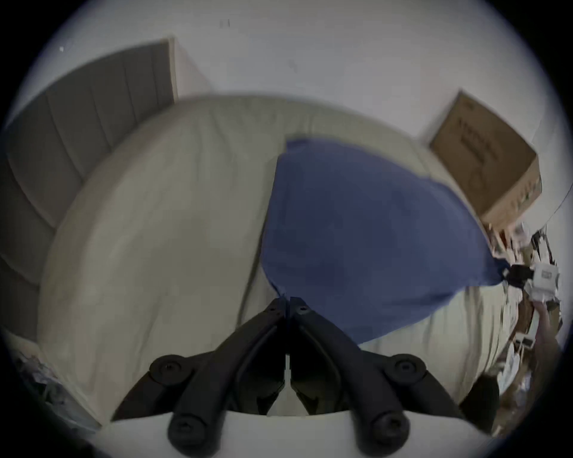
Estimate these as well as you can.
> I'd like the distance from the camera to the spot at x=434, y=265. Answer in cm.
about 22.6 cm
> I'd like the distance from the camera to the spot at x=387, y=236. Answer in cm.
about 24.5 cm
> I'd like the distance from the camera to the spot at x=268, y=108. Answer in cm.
about 47.9 cm
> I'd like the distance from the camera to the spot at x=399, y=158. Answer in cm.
about 44.8 cm
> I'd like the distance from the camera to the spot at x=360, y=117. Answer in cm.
about 61.0 cm
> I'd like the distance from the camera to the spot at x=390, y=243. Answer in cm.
about 23.9 cm
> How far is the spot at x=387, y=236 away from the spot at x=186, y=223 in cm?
about 30.8 cm
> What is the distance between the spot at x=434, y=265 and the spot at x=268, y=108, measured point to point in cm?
about 63.3 cm
